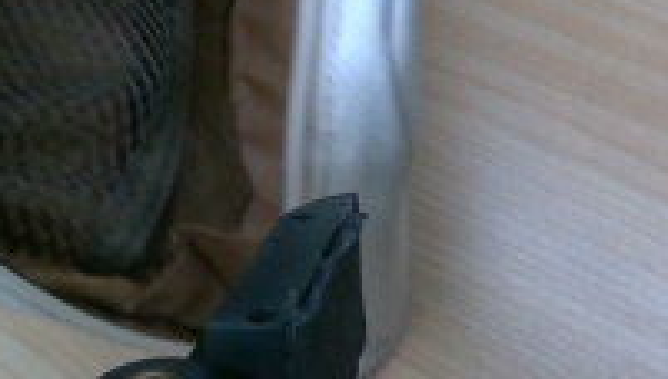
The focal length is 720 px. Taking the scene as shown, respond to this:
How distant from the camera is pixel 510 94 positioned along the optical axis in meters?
0.22

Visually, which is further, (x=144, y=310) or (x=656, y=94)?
(x=656, y=94)

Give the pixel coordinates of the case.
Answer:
(347, 28)

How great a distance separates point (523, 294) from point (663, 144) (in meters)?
0.06

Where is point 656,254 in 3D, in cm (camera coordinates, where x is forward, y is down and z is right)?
(18.1, 1.7, 8.6)

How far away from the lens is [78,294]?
0.15m

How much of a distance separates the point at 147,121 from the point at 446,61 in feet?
0.34

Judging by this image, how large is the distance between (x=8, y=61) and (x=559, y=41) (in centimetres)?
15.4

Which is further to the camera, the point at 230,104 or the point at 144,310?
the point at 230,104

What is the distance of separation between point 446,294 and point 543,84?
7.6 cm

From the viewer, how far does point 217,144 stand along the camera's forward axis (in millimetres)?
213

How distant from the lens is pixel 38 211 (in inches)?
5.81

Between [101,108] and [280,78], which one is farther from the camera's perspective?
[280,78]

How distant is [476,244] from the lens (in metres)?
0.20

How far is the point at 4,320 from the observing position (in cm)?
21.9

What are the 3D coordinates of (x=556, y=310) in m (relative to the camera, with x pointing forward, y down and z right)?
(0.181, 0.032, 0.058)

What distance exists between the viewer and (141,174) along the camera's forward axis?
0.17 meters

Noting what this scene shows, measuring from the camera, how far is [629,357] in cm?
16.9
